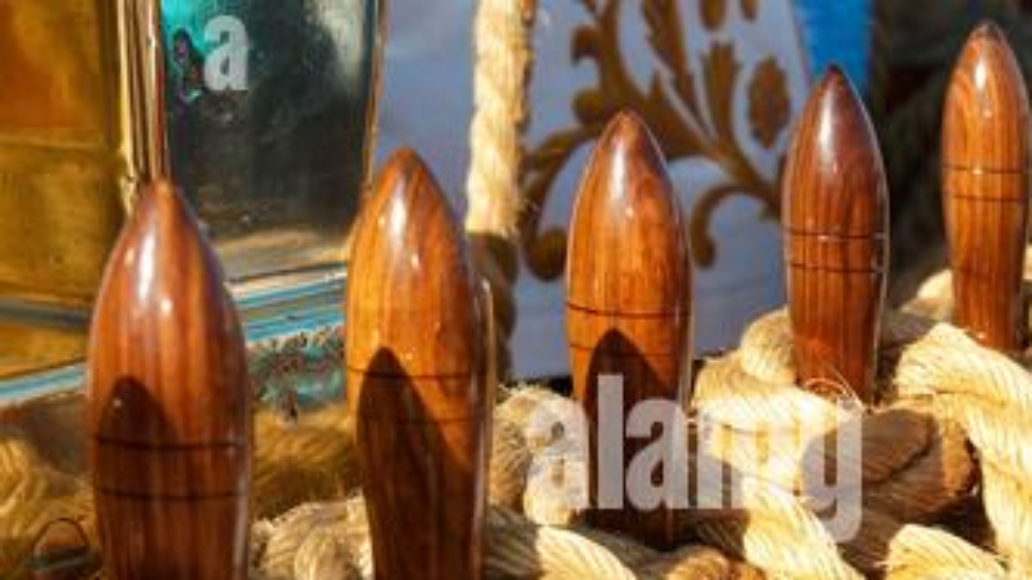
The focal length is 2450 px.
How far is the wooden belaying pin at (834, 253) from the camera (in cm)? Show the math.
Endpoints: (832, 64), (845, 396)
True size ≈ 11.8 cm
Apparent size = √((845 - 832)² + (396 - 64)²) = 332 px
Depth = focal length · true size / apparent size = 2450 · 11.8 / 332 = 87.1 cm
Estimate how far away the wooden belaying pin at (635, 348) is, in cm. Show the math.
Endpoints: (627, 111), (627, 534)
True size ≈ 13.0 cm
Apparent size = 534 - 111 = 423 px
Depth = focal length · true size / apparent size = 2450 · 13.0 / 423 = 75.3 cm
